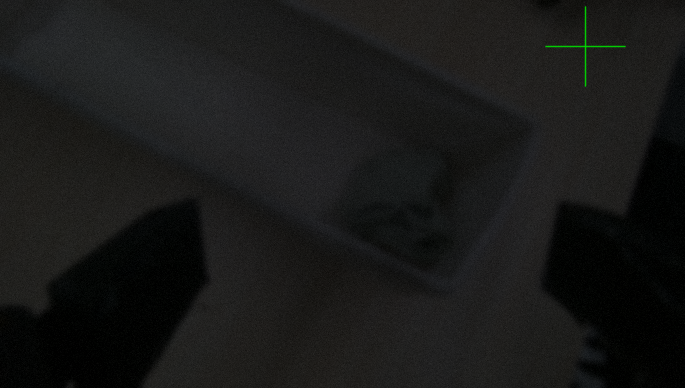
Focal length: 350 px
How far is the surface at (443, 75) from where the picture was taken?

Roughly 18.1 centimeters

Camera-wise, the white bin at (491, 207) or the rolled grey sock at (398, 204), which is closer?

The white bin

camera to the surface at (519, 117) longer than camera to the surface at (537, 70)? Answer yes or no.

No

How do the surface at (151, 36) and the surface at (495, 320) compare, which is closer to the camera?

The surface at (495, 320)

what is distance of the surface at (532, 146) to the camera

Roughly 16.9 centimeters

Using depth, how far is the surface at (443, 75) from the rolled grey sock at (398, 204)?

Roughly 7.7 centimeters

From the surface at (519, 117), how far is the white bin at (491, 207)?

Roughly 4.9 centimeters

